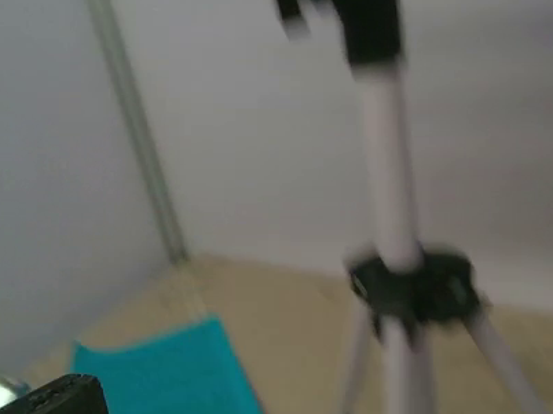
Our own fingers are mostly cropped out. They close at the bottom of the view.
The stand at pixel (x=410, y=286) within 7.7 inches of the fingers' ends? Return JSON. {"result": true}
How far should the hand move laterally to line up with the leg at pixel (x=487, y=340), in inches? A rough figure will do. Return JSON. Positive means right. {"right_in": 3}
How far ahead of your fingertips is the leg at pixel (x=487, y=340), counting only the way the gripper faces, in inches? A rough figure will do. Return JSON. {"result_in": 6}
